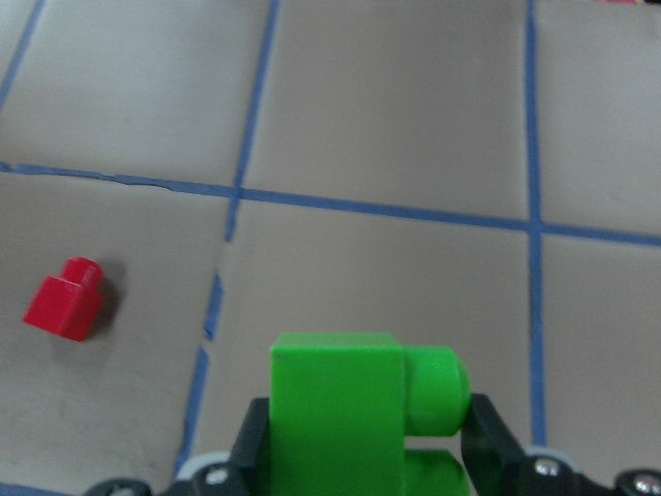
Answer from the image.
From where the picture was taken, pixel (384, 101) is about 42 centimetres away.
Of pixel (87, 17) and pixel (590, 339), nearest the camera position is pixel (590, 339).
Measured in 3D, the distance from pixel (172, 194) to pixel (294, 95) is 14 centimetres.
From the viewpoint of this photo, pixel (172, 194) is 39 centimetres away.
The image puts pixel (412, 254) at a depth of 37 centimetres.
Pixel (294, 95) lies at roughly 42 centimetres from the camera.
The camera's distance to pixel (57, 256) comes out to 38 centimetres.
